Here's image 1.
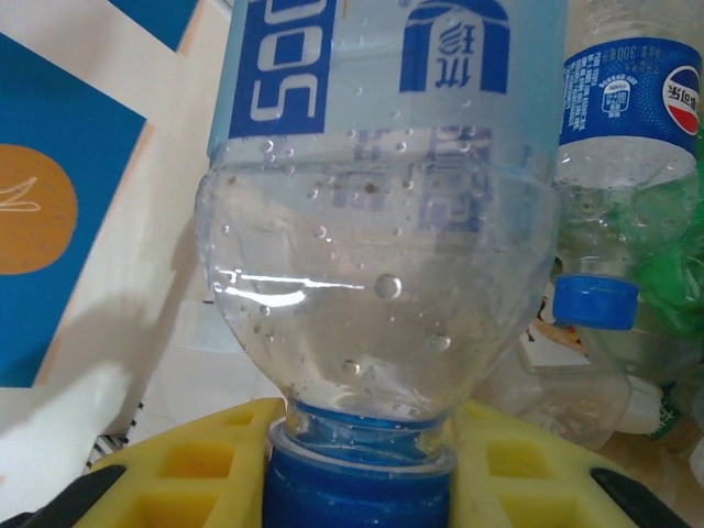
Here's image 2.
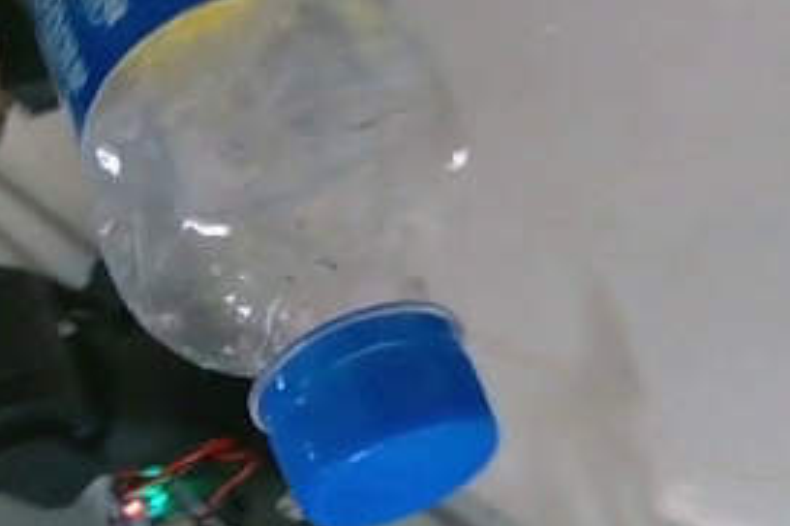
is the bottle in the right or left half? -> left
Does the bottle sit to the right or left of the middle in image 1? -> right
